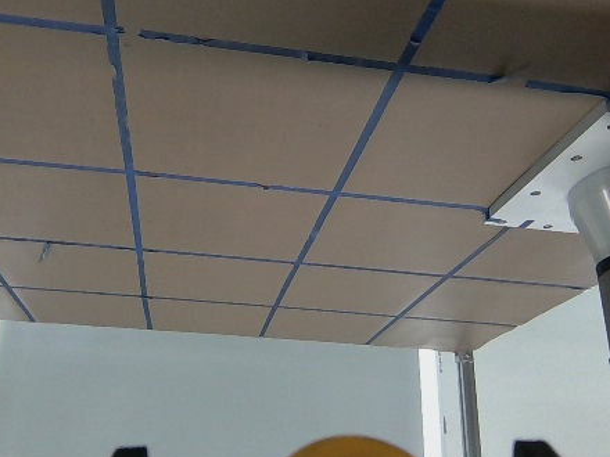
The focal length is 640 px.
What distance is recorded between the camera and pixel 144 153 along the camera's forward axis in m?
0.681

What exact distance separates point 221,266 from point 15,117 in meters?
0.447

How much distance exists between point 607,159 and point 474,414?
95.6cm

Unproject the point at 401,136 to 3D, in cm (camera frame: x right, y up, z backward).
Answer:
(9.6, 9.2, -64.9)

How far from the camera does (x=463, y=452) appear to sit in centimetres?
148.1

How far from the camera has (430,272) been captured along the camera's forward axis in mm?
1014

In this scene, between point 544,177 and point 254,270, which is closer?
point 544,177

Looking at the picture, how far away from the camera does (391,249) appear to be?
929 mm

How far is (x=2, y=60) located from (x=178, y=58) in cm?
15.1

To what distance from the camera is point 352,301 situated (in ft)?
3.802

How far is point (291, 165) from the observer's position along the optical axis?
0.704m

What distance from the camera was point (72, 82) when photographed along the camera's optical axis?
56.8 cm

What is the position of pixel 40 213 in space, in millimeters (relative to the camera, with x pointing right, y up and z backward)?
(-345, 19, -829)

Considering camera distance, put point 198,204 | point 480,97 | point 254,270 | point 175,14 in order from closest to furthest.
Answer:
1. point 175,14
2. point 480,97
3. point 198,204
4. point 254,270

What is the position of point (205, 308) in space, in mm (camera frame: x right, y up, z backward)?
(-188, -151, -1217)

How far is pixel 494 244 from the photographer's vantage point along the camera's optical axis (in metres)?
0.910

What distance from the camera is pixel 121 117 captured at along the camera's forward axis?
620mm

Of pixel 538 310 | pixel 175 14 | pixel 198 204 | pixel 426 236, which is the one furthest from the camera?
pixel 538 310

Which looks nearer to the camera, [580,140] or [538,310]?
[580,140]

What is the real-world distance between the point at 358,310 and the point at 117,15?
0.826m

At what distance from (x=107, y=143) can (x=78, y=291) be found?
0.541 meters

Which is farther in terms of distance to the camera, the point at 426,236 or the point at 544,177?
the point at 426,236

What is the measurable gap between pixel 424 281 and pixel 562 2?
2.073 feet
